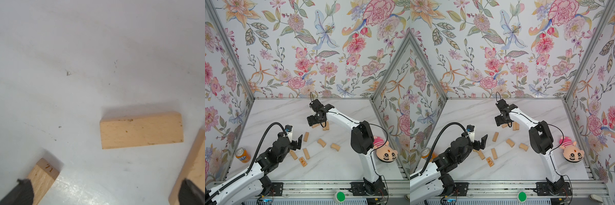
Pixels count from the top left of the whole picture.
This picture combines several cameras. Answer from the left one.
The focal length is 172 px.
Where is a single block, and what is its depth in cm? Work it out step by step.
Location: (141, 131)
Edge pixels: (100, 134), (182, 126)
Span in the image = sqrt((182 - 100)^2 + (134 - 126)^2) = 82 px
Actual span: about 7.5 cm
Distance from the camera = focal length * actual span / span in the image = 172 * 7.5 / 82 = 15.7 cm
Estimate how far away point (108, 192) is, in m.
0.18
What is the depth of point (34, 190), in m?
0.17
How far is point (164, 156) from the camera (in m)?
0.17
